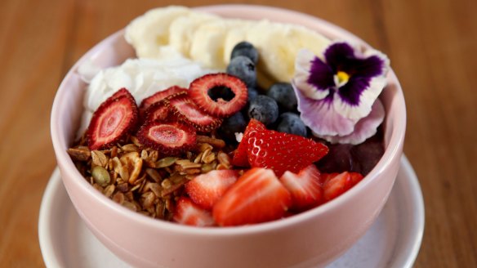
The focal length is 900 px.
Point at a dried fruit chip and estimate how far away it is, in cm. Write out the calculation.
Pixel: (167, 136)
Endpoints: (137, 133), (195, 140)
Apparent size = sqrt((195 - 137)**2 + (140 - 133)**2) = 58 px
Actual size ~ 2.3 cm
Depth = focal length * actual size / apparent size = 900 * 2.3 / 58 = 35.7 cm
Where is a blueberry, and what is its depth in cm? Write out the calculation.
Pixel: (243, 70)
Endpoints: (232, 59), (256, 82)
Apparent size = sqrt((256 - 232)**2 + (82 - 59)**2) = 33 px
Actual size ~ 1.4 cm
Depth = focal length * actual size / apparent size = 900 * 1.4 / 33 = 38.2 cm
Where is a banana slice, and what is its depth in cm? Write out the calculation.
Pixel: (283, 46)
Endpoints: (257, 49), (329, 41)
Apparent size = sqrt((329 - 257)**2 + (49 - 41)**2) = 72 px
Actual size ~ 3.3 cm
Depth = focal length * actual size / apparent size = 900 * 3.3 / 72 = 41.2 cm
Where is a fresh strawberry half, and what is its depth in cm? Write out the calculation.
Pixel: (283, 151)
Endpoints: (247, 149), (326, 154)
Apparent size = sqrt((326 - 247)**2 + (154 - 149)**2) = 79 px
Actual size ~ 3.1 cm
Depth = focal length * actual size / apparent size = 900 * 3.1 / 79 = 35.3 cm
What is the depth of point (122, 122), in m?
0.362
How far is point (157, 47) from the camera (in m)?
0.414
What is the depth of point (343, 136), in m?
0.378
